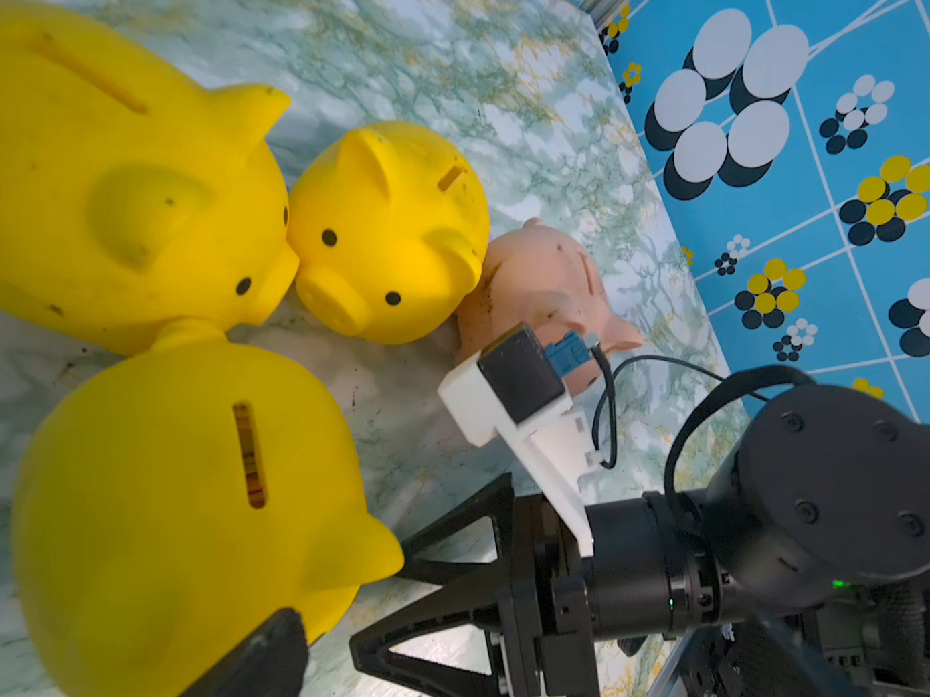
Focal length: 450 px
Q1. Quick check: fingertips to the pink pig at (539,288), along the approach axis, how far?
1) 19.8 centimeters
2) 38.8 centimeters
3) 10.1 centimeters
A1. 1) 19.8 centimeters

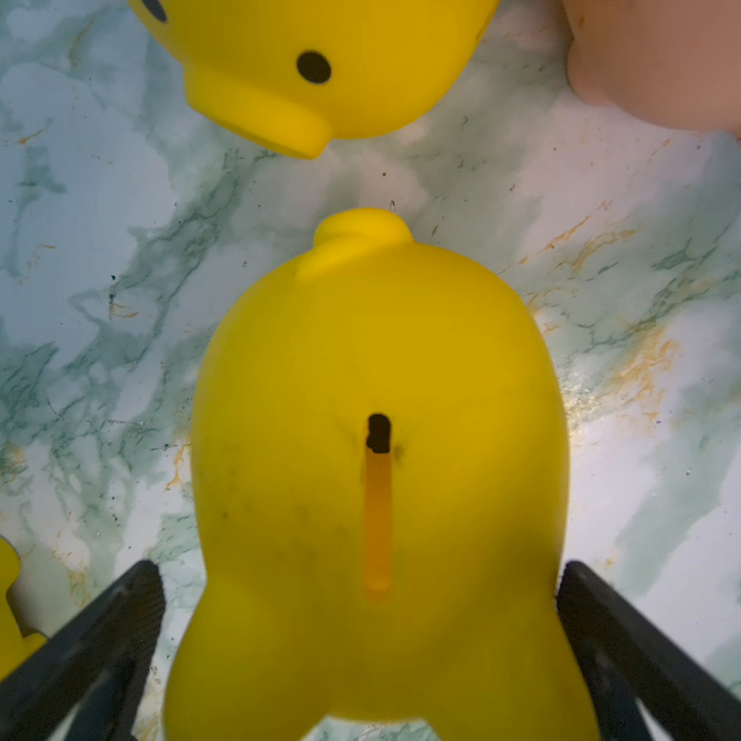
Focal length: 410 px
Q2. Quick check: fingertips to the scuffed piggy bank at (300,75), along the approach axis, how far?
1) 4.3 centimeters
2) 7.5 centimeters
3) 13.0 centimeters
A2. 1) 4.3 centimeters

